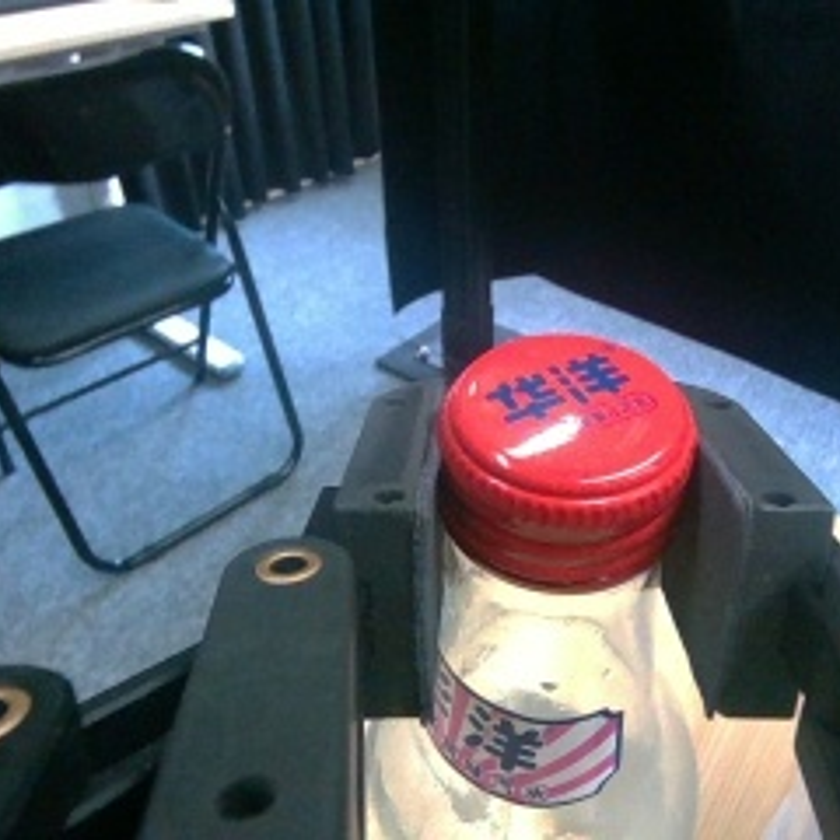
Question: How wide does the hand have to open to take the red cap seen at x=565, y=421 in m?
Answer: I'd put it at 0.028 metres.

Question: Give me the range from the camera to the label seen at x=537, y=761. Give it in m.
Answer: It's 0.096 metres away.

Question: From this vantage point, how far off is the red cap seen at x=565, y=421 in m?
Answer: I'd estimate 0.089 metres.

